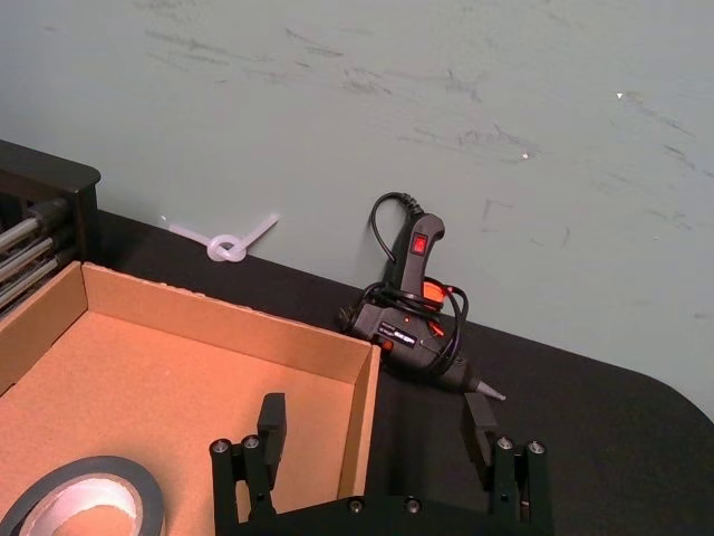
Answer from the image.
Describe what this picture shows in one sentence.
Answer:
A black glue gun with its cord wrapped around it lies beside an open cardboard box holding a roll of tape, with a knotted pale stick-like item near a scuffed grey wall and a black gripper in the foreground.
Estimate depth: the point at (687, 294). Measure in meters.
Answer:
0.328 m
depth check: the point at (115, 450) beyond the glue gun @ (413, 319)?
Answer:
no
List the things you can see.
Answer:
glue gun, cardboard box, tape roll, knotted pale item, metal rods
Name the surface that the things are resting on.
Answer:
a black tabletop against a grey wall
